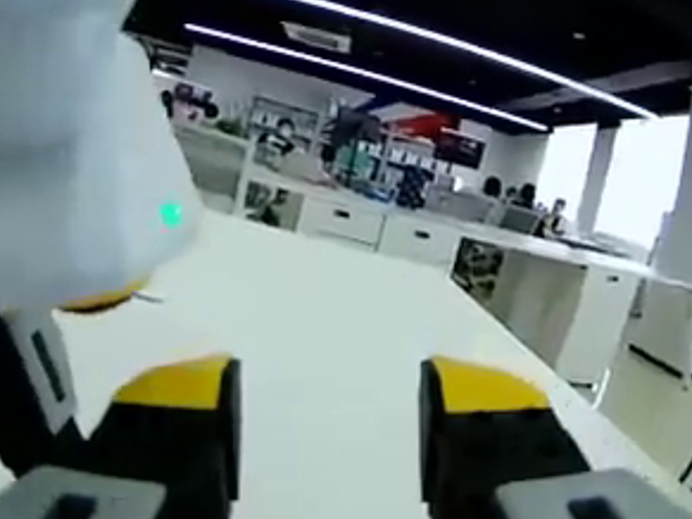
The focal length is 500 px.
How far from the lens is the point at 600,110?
4541 mm

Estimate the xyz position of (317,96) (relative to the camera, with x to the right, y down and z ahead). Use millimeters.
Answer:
(-263, -1501, 4453)

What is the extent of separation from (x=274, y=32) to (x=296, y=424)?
465.8cm

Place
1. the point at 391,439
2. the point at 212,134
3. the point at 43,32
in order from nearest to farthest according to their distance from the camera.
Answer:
the point at 43,32, the point at 391,439, the point at 212,134

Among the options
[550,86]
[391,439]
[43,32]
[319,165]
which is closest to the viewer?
[43,32]

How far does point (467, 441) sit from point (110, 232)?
0.07 meters

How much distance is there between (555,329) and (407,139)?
2455mm

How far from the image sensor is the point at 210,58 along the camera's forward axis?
4.36 meters

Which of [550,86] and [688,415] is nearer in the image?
[688,415]

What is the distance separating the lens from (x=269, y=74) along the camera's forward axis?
14.320 feet

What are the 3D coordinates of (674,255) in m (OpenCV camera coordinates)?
(2.779, 0.127, 3.629)

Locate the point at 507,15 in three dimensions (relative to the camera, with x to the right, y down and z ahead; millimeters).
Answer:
(1463, -2084, 3870)

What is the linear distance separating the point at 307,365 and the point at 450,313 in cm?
36.9

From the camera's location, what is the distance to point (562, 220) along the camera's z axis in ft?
15.90

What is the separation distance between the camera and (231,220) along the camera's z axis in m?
1.03

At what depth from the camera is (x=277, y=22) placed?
4319mm

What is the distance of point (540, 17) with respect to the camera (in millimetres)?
3736

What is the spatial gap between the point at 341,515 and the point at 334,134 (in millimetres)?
4468

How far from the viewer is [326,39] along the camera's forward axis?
4.32 metres

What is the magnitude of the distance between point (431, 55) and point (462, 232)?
8.830ft

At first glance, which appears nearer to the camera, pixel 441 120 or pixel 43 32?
pixel 43 32

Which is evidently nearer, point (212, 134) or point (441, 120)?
point (212, 134)

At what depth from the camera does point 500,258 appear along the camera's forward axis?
3.90 metres
